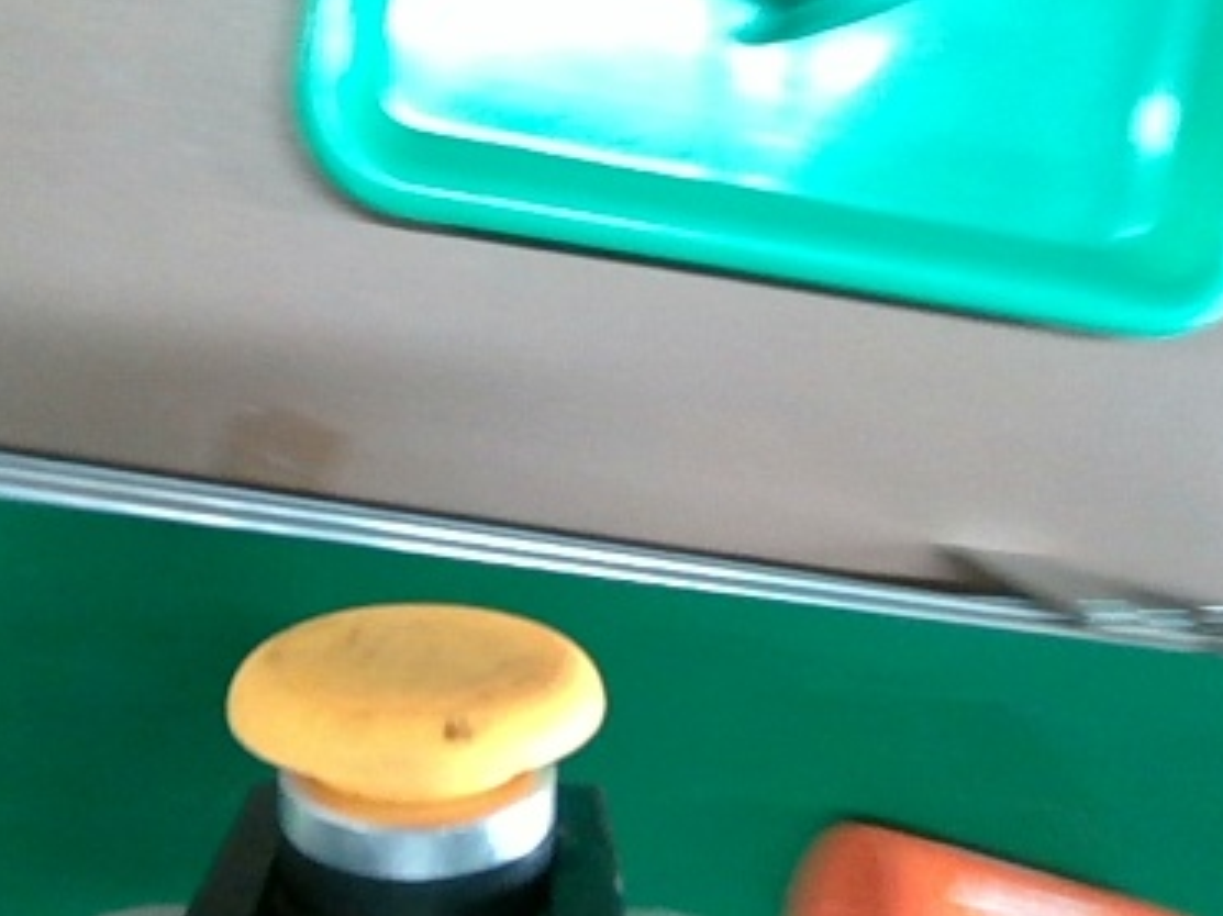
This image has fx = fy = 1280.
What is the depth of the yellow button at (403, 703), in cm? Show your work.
Real size ≈ 4.0 cm
Edge pixels: (229, 703), (604, 703)
Size in the image = 604 - 229 = 375 px
Distance from the camera = focal length · real size / size in the image = 1280 · 4.0 / 375 = 13.7 cm
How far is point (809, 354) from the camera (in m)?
0.35
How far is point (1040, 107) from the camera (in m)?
0.34
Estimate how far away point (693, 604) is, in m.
0.28
